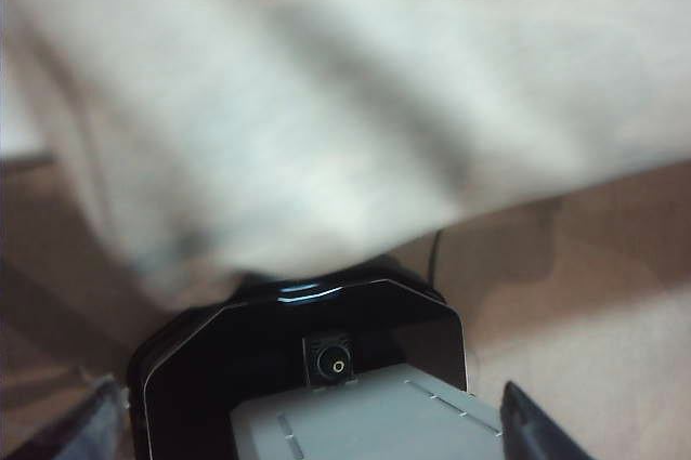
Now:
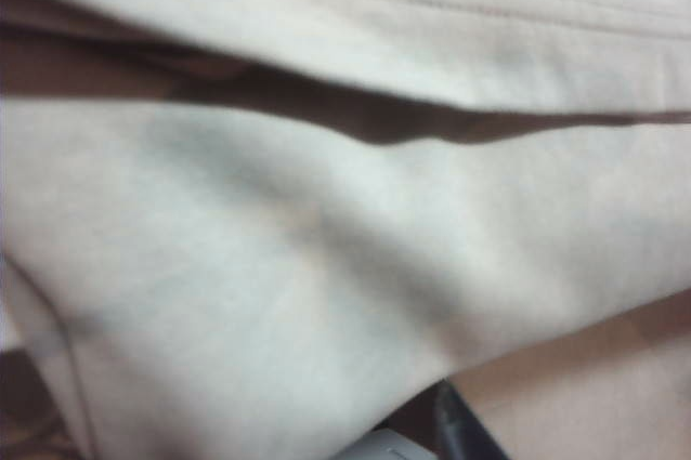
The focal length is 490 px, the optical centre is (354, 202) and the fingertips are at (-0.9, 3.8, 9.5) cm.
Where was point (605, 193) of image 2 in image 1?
[605, 49]
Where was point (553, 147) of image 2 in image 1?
out of view
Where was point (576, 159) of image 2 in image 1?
[576, 14]
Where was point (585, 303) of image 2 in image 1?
[588, 160]
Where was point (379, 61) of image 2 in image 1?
out of view
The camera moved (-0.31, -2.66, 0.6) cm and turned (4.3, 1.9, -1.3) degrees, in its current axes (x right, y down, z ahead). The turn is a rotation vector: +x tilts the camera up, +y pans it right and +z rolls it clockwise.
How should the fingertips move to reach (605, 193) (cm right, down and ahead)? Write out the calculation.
In image 1: (605, 49)
Lens distortion: small
Without the rotation = (605, 49) rotated by (-4.3, -1.9, 1.3) degrees = (583, 96)
Shift in y = 96 - 193 = -97 px
Pixels from centre = 96 - 202 = -106 px
Depth = (focal length · move down - pixels from centre · move ahead) / shift = (490 · (-2.66) - (-106) · 0.6) / (-97) = (-1303.4 - (-63.6)) / (-97) = -1239.8 / (-97) = 12.8 cm
Right of the camera = (x - centre x) · depth / focal length = (605 - 354) · 12.8 / 490 = 6.6 cm
Down from the camera = (y - centre y) · depth / focal length = (193 - 202) · 12.8 / 490 = -0.2 cm
Offset = (right, down, depth) - fingertips = (6.6, -0.2, 12.8) - (-0.9, 3.8, 9.5) = (7.5, -4.0, 3.3) cm
If I closed now, would that point be between the fingertips? no
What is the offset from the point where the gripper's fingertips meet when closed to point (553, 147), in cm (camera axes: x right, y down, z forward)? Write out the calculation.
In image 1: out of view, so can't triangulate
Depth by eye ≈ 12.1 cm
Right of the camera = (x - centre x) · depth / focal length = (553 - 354) · 12.1 / 490 = 4.9 cm
Down from the camera = (y - centre y) · depth / focal length = (147 - 202) · 12.1 / 490 = -1.4 cm
Offset = (right, down, depth) - fingertips = (4.9, -1.4, 12.1) - (-0.9, 3.8, 9.5) = (5.8, -5.2, 2.6) cm
If I closed now, would that point be between the fingertips? no
